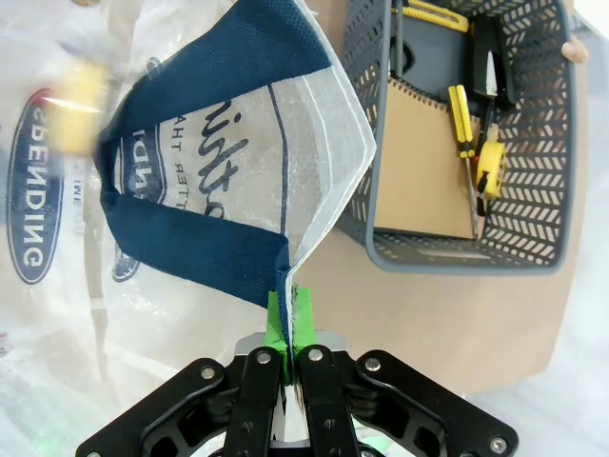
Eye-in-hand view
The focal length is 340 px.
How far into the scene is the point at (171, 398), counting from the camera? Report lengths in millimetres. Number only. 85
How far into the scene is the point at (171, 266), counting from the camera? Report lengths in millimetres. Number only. 204
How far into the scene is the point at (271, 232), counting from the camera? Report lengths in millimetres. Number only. 165
